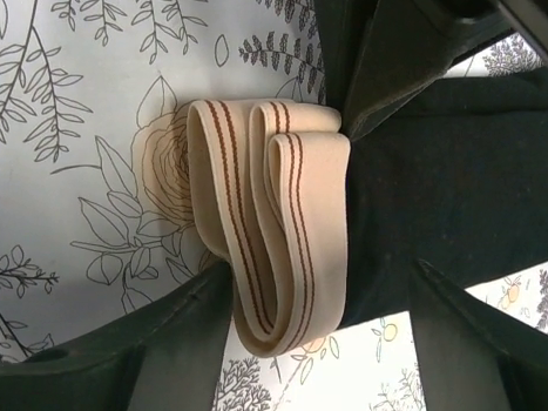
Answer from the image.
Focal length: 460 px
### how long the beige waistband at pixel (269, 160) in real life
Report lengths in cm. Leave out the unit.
7.2

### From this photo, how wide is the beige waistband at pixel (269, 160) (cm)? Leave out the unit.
4.5

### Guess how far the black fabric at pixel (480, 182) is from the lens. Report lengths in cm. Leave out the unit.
19.5

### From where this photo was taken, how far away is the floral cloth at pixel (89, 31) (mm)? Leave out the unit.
121

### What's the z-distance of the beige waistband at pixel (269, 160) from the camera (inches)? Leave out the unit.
4.9

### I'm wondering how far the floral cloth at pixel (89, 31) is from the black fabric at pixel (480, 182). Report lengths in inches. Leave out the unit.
6.0

